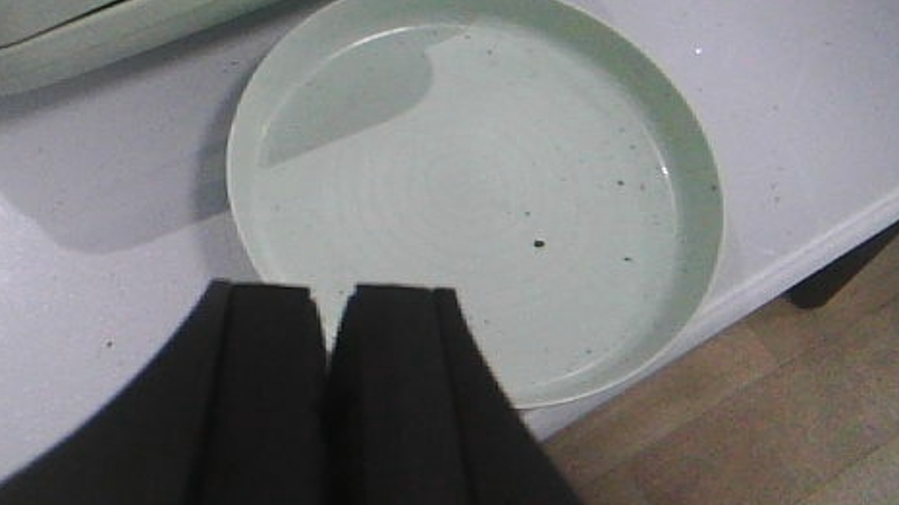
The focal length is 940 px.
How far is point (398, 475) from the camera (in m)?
0.08
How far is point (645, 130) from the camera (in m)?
0.38
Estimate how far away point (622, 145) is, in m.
0.38
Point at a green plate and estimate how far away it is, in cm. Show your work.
Position in the image: (462, 133)
Opposite edges: (248, 85), (713, 274)
Apparent size = sqrt((713 - 248)^2 + (274 - 85)^2) = 502 px
Real size ≈ 18.4 cm
Distance = focal length * real size / apparent size = 940 * 18.4 / 502 = 34.5 cm
